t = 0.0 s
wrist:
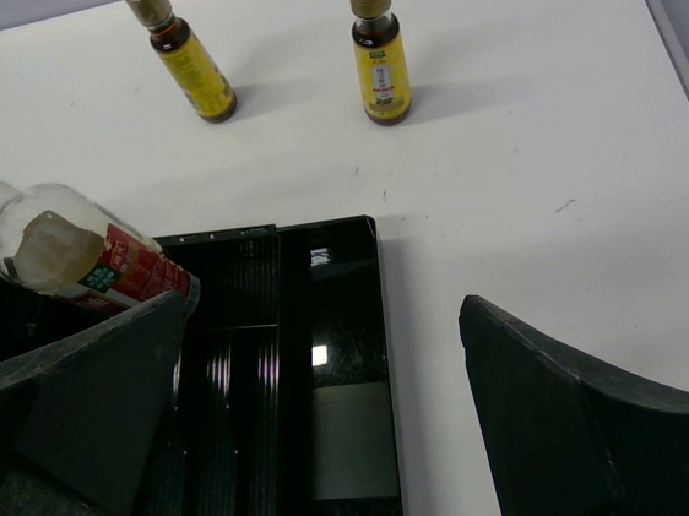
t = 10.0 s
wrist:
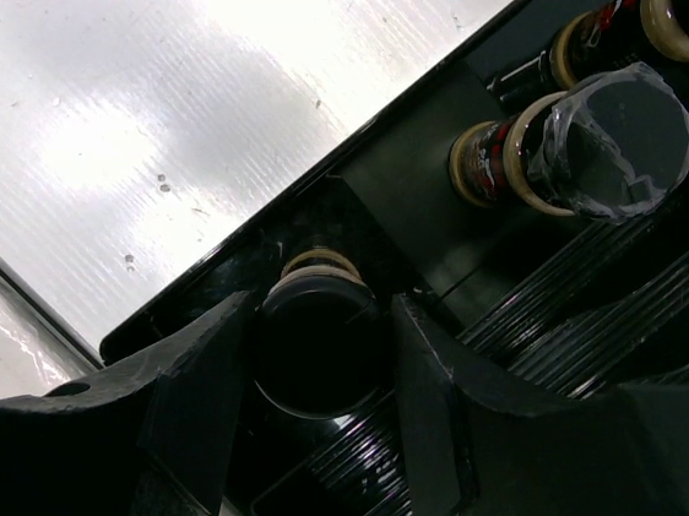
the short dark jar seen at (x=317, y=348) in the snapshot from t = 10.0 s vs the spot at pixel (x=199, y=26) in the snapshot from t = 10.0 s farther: The spot at pixel (x=199, y=26) in the snapshot from t = 10.0 s
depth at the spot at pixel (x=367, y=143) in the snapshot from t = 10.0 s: 22 cm
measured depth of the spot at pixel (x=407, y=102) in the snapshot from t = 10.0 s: 22 cm
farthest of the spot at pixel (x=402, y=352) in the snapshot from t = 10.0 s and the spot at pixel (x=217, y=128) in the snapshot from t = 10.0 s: The spot at pixel (x=217, y=128) in the snapshot from t = 10.0 s
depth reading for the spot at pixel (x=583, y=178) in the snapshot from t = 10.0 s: 12 cm
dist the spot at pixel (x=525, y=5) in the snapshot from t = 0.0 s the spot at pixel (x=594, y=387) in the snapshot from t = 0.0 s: 50 cm
